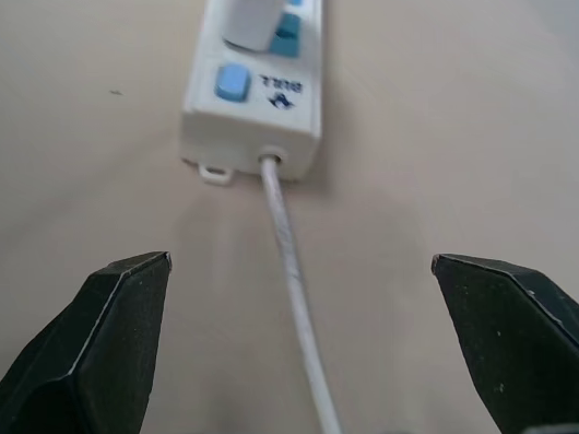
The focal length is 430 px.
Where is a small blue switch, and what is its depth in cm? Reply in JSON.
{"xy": [232, 80], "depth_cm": 17.8}
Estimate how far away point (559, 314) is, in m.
0.066
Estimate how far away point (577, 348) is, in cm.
6.1
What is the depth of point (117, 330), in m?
0.069
